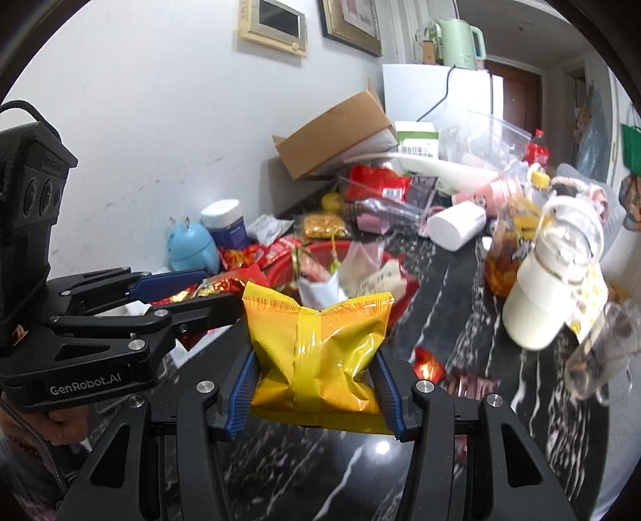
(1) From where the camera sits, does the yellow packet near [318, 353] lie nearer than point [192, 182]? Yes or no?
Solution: Yes.
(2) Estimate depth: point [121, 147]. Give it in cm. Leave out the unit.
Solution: 25.5
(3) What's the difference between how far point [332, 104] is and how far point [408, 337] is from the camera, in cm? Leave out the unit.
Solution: 38.3
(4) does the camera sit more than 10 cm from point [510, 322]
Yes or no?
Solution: Yes.
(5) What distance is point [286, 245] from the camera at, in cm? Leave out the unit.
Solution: 46.4
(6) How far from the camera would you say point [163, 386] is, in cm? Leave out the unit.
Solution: 25.1
